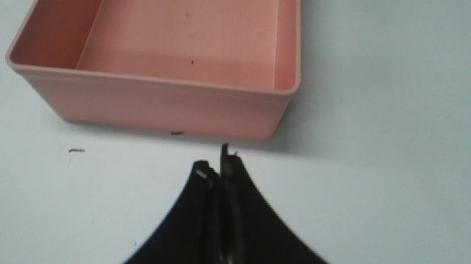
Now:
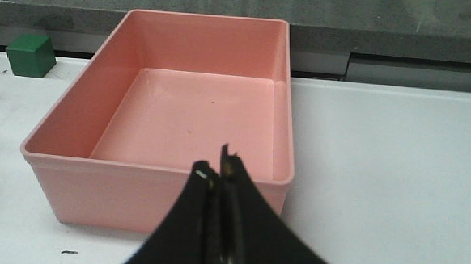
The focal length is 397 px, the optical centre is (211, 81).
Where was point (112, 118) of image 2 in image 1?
[102, 0]
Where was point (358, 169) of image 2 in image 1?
[367, 51]
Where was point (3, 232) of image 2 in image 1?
[9, 131]
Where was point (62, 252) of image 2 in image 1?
[70, 150]
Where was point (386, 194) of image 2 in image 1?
[392, 79]
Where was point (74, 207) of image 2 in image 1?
[74, 111]
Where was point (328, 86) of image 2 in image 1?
out of view
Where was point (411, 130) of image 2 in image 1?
[429, 2]
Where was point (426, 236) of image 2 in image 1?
[427, 122]
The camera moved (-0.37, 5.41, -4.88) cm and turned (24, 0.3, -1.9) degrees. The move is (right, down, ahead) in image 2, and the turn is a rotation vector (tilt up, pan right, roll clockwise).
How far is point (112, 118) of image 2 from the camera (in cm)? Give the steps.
In image 1: (102, 0)
Lens distortion: small
Corrected for the turn = (102, 0) rotated by (-24, -0.3, 1.9) degrees = (100, 165)
Parallax in y = 165 − 118 = 47 px
Pixels from centre = 165 − 81 = 84 px
Depth = (focal length × move down − pixels from centre × move ahead) / parallax = (397 × 5.41 − 84 × (-4.88)) / 47 = (2147.77 − (-409.92)) / 47 = 2557.69 / 47 = 54.4 cm
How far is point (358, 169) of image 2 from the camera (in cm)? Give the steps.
In image 1: (367, 51)
Lens distortion: small
Corrected for the turn = (367, 51) rotated by (-24, -0.3, 1.9) degrees = (372, 229)
Parallax in y = 229 − 169 = 60 px
Pixels from centre = 229 − 81 = 148 px
Depth = (focal length × move down − pixels from centre × move ahead) / parallax = (397 × 5.41 − 148 × (-4.88)) / 60 = (2147.77 − (-722.24)) / 60 = 2870.01 / 60 = 47.8 cm
